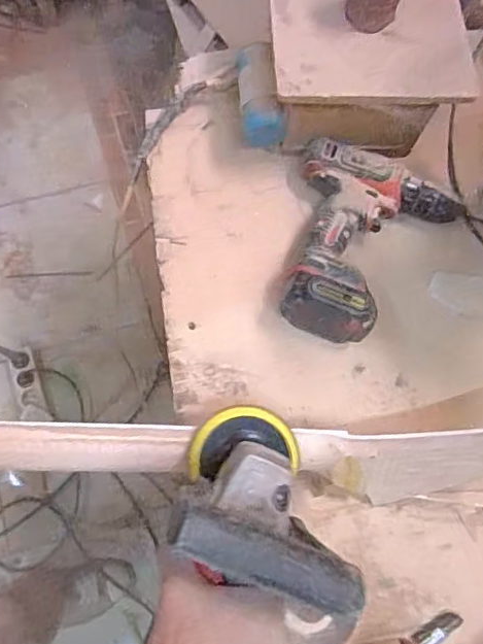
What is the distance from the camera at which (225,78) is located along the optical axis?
26.17 inches

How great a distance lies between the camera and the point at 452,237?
0.646 metres

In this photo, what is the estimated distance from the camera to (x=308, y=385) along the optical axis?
58.9 centimetres

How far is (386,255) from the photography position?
0.628m

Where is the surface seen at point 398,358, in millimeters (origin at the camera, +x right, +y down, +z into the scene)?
(161, 37, 610)

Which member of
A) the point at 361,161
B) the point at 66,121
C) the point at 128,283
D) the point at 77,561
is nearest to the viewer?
the point at 361,161

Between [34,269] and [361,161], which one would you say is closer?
[361,161]

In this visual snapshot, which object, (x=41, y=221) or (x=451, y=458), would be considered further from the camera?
(x=41, y=221)

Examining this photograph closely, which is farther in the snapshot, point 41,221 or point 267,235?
point 41,221

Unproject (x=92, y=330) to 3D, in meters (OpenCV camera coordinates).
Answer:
(-0.347, 0.019, 1.325)

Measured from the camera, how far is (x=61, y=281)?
1.351m

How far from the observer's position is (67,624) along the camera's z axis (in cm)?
109.2

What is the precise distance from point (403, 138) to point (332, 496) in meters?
0.395

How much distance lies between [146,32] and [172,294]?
47.94 inches

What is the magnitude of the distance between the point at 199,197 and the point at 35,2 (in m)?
1.289

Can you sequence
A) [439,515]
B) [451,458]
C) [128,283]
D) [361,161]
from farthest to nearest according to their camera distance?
1. [128,283]
2. [361,161]
3. [439,515]
4. [451,458]

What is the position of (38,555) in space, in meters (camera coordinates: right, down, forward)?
(-0.404, 0.463, 1.150)

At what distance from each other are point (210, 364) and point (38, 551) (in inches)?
31.19

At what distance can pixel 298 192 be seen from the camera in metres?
0.660

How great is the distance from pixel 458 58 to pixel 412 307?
25.3 centimetres

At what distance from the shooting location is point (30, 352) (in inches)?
50.11

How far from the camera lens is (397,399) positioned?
595 millimetres

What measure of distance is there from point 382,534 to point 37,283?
3.414ft
